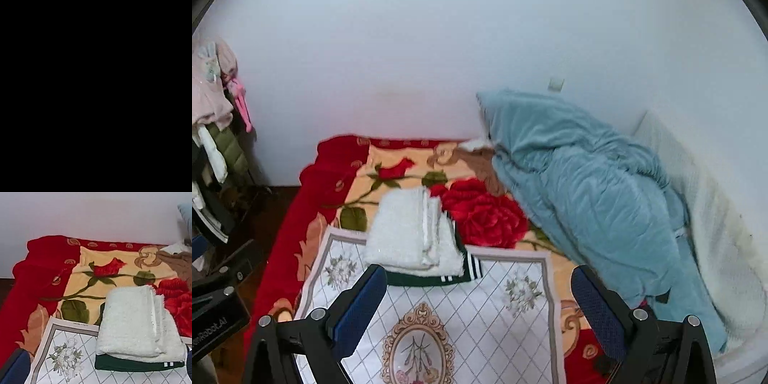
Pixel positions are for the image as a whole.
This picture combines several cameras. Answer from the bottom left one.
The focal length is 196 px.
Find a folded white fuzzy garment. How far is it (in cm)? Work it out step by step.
Position in the image: (138, 325)
Opposite edges: (102, 317), (176, 328)
Size in the image = √((176 − 102)² + (328 − 317)²) = 75 px
Physical size ≈ 29.2 cm
Depth = focal length × physical size ÷ size in the image = 196 × 29.2 ÷ 75 = 76.3 cm
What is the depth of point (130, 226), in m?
1.212
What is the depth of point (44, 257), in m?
1.152
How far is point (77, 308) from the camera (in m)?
0.901
